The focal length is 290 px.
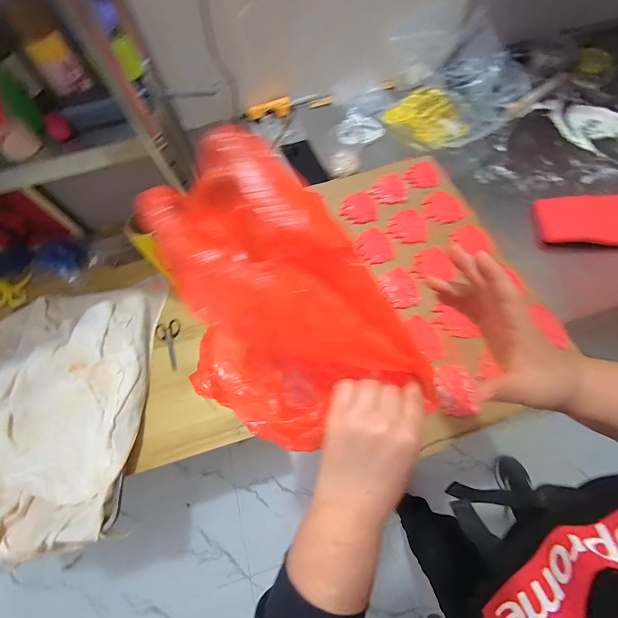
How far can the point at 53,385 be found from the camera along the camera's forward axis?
759 millimetres

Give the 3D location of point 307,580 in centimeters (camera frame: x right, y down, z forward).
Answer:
(-0.1, 20.1, 21.4)

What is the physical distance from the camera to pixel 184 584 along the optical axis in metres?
1.051

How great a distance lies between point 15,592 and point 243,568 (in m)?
0.858

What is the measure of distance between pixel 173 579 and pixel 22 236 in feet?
4.291

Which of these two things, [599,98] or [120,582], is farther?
[120,582]

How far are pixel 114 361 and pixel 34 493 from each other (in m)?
0.317

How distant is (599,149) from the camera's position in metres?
0.729

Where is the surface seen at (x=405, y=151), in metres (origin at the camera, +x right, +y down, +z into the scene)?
(0.264, -0.432, 0.791)

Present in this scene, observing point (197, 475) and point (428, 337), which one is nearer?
point (428, 337)

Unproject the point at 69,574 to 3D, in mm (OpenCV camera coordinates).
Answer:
(-893, 990, 1076)

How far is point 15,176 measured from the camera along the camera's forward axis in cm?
51.5

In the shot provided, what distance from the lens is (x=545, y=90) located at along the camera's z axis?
818 millimetres

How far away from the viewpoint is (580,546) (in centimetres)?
19.7

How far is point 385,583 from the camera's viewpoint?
1.034 metres

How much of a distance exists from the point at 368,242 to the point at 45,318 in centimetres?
92.4

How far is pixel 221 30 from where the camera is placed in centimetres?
62.4

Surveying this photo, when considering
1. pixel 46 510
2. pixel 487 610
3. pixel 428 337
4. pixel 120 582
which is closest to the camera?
pixel 487 610

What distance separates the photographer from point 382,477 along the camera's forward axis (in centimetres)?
21.8

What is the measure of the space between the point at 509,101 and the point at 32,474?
153.0cm

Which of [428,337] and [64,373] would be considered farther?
[64,373]

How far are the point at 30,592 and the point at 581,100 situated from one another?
2.444m

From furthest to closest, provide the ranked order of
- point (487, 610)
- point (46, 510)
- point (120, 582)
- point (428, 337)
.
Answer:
point (120, 582)
point (46, 510)
point (428, 337)
point (487, 610)
